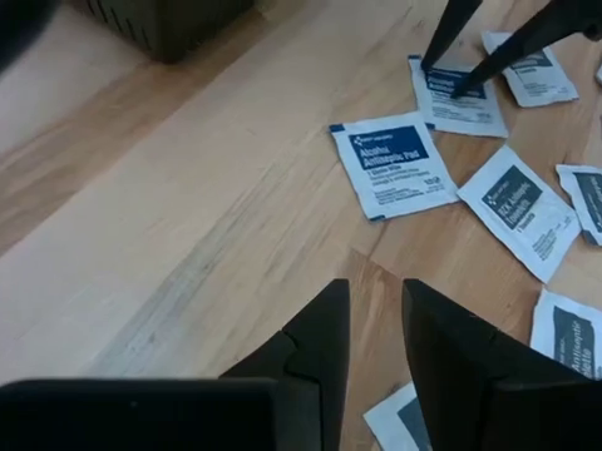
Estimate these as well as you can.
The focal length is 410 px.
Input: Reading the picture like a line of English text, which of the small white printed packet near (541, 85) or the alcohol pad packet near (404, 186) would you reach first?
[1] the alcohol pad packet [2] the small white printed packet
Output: 1
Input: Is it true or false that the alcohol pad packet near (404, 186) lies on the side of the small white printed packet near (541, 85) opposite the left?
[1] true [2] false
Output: 2
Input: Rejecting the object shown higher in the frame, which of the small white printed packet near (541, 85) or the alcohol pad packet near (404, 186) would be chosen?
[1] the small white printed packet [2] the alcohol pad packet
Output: 2
